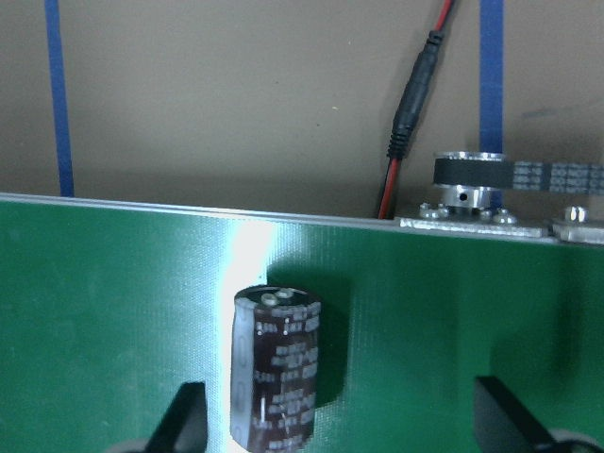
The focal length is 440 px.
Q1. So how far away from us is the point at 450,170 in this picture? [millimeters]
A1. 168 millimeters.

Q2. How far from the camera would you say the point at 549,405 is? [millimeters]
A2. 144 millimeters.

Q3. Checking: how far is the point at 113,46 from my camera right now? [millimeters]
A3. 252 millimeters.

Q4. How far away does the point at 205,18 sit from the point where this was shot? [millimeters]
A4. 235 millimeters.

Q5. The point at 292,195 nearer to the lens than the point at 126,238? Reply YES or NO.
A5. NO.

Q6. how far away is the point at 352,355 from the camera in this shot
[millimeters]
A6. 161 millimeters.

